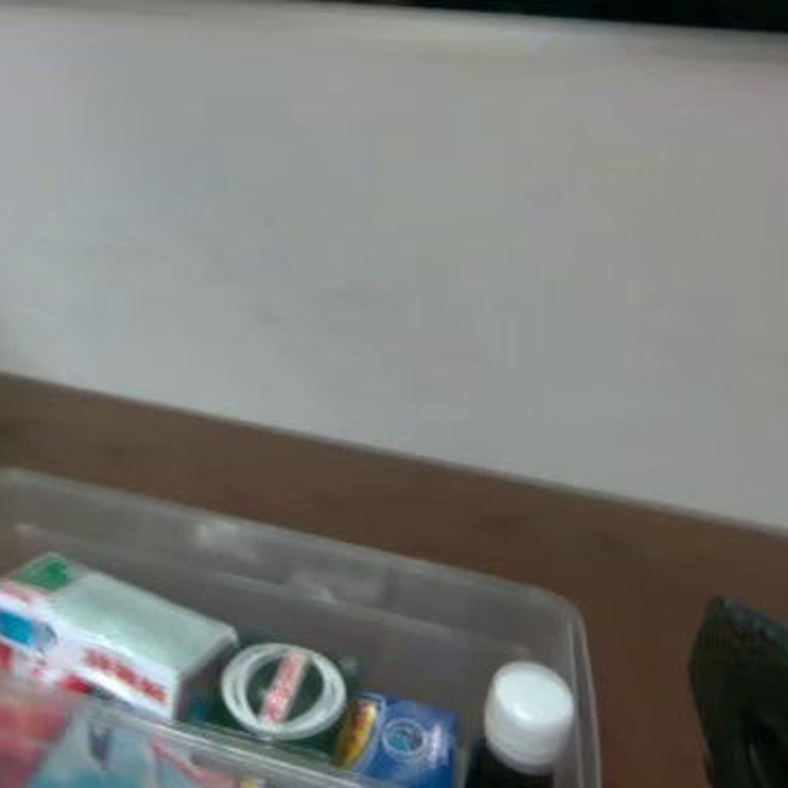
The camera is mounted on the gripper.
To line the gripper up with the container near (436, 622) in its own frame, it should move 4.7 centimetres to the right and 18.2 centimetres down.
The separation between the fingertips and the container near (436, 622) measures 27.7 centimetres.
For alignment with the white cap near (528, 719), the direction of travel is right.
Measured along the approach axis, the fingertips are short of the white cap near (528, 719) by 10.7 centimetres.
